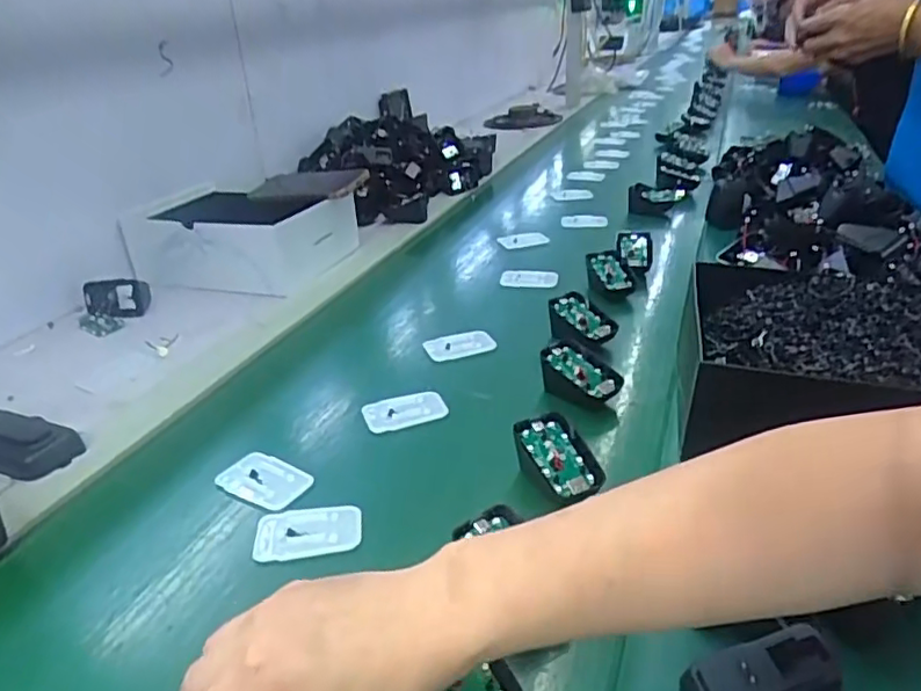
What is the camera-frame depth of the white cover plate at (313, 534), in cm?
44.7
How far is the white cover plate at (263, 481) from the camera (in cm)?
50.4
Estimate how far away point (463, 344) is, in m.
0.68
